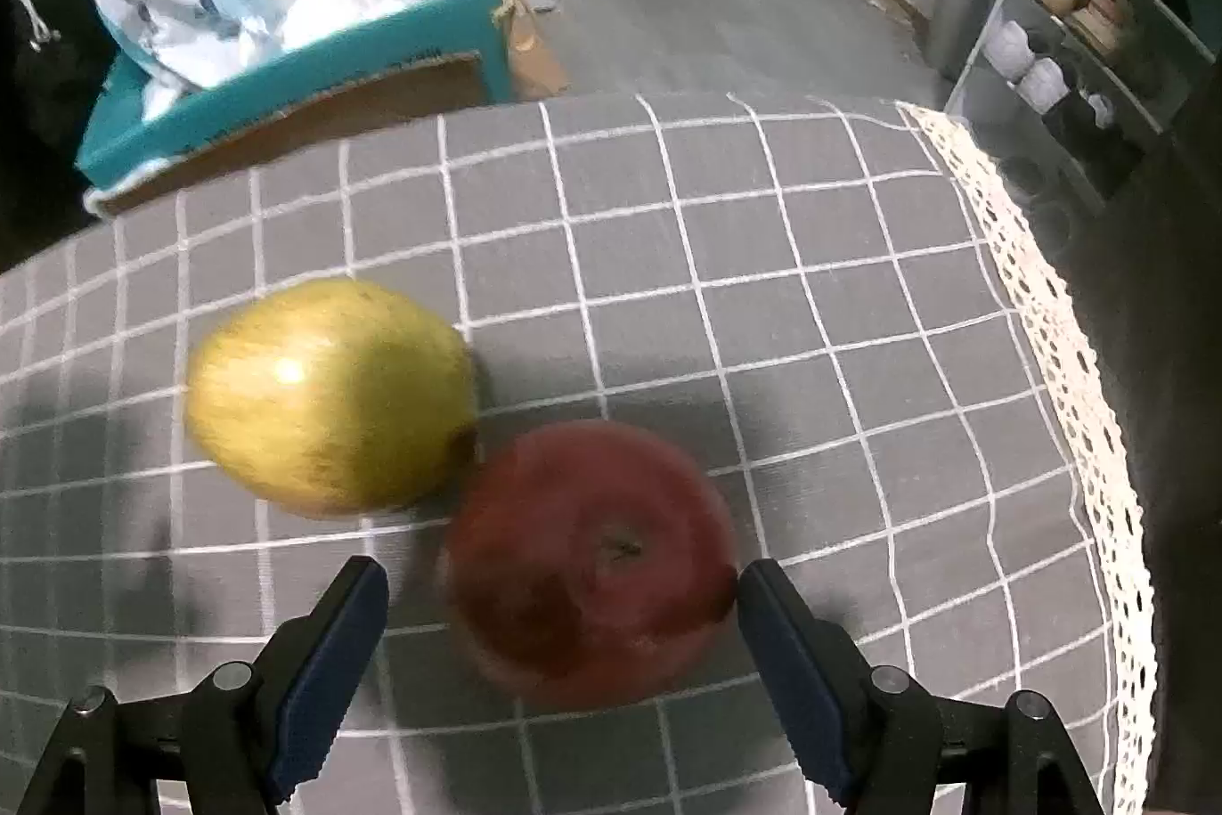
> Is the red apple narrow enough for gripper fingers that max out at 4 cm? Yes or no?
no
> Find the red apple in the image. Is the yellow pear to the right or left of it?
left
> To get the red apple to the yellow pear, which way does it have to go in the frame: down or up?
up
